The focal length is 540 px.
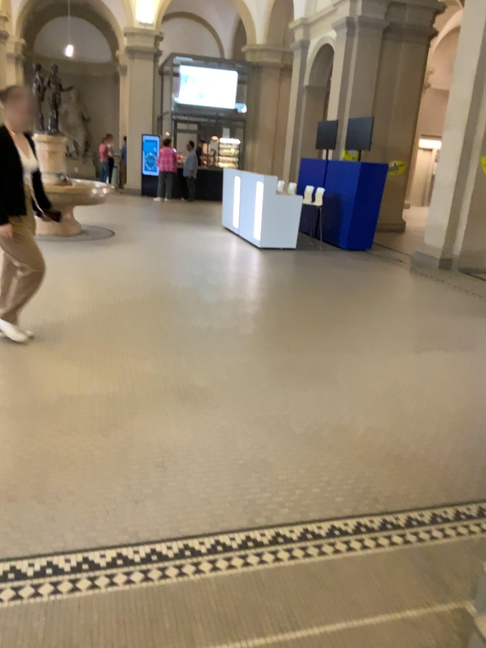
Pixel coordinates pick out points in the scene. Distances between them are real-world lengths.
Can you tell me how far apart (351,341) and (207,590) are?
116 inches

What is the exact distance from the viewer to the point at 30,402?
3.07m

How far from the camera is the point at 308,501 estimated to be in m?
2.38

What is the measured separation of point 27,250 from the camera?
3.77 meters

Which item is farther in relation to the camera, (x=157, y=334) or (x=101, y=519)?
(x=157, y=334)

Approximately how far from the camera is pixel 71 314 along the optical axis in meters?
4.57

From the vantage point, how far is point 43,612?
1.71 metres

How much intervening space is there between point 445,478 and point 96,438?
5.76 ft

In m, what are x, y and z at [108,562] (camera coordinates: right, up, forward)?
(-0.49, -0.87, 1.94)

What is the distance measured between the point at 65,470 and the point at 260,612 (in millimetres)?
1144

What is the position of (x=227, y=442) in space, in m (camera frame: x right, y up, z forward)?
(-0.08, -0.63, 2.81)

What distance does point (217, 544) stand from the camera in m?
2.07

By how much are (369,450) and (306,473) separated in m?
0.44

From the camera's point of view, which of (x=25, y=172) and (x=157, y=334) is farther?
(x=157, y=334)

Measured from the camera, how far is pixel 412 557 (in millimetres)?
2090

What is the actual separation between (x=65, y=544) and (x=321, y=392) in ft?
6.39

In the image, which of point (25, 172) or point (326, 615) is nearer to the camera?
point (326, 615)

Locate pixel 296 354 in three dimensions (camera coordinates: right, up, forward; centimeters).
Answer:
(40, -25, 414)

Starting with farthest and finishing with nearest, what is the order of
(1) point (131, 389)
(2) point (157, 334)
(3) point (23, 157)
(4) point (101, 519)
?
1. (2) point (157, 334)
2. (3) point (23, 157)
3. (1) point (131, 389)
4. (4) point (101, 519)

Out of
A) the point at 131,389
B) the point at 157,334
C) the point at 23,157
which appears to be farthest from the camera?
the point at 157,334

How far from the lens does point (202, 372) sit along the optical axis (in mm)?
3676

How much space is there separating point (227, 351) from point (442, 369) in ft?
5.37

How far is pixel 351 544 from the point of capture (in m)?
2.13
